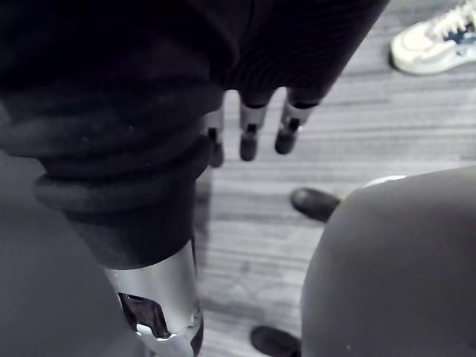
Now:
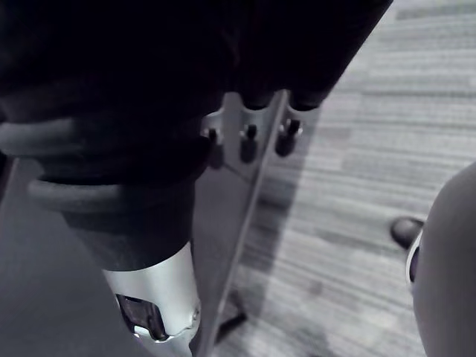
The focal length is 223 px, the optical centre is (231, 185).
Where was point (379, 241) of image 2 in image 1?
[285, 213]
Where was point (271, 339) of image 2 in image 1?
[217, 325]
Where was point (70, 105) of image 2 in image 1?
on the gripper
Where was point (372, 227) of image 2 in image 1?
[279, 201]
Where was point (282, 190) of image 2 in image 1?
[200, 185]
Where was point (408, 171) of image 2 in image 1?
[296, 149]
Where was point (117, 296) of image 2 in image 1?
on the gripper
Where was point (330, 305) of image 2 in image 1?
[259, 278]
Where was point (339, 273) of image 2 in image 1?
[261, 248]
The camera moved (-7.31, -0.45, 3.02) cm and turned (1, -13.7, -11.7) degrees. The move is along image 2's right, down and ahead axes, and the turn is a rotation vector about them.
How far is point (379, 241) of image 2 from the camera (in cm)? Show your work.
Match in image 1: (285, 213)
Lens distortion: small
Corrected for the turn = (285, 213) rotated by (-1, 13.7, 11.7) degrees = (338, 237)
Parallax in x = 338 - 379 = -41 px
Pixels from centre = 338 - 231 = 107 px
Depth = (focal length * move right - pixels from centre * move ahead) / parallax = (223 * (-7.31) - 107 * 3.02) / (-41) = (-1630.13 - 323.14) / (-41) = -1953.27 / (-41) = 47.6 cm
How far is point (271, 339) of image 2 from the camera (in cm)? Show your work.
Match in image 1: (217, 325)
Lens distortion: small
Corrected for the turn = (217, 325) rotated by (-1, 13.7, 11.7) degrees = (241, 330)
Parallax in x = 241 - 271 = -30 px
Pixels from centre = 241 - 231 = 10 px
Depth = (focal length * move right - pixels from centre * move ahead) / parallax = (223 * (-7.31) - 10 * 3.02) / (-30) = (-1630.13 - 30.2) / (-30) = -1660.33 / (-30) = 55.3 cm
